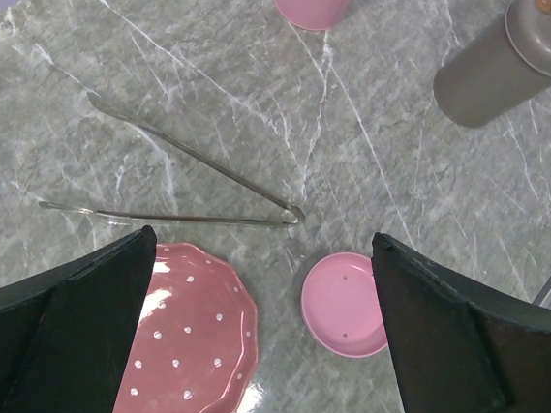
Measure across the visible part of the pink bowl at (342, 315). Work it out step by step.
Actual span ≈ 10.8 cm
Edges: (329, 256), (351, 357)
Span in pixels = √((351 - 329)² + (357 - 256)²) = 103 px
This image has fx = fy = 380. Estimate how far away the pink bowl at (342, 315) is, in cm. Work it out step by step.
Distance = focal length · actual span / span in pixels = 380 · 10.8 / 103 = 39.8 cm
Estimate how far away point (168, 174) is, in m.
0.43
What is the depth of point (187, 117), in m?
0.45
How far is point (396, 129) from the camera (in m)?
0.51
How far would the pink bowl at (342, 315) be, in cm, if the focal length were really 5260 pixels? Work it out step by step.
Distance = focal length · actual span / span in pixels = 5260 · 10.8 / 103 = 551.5 cm
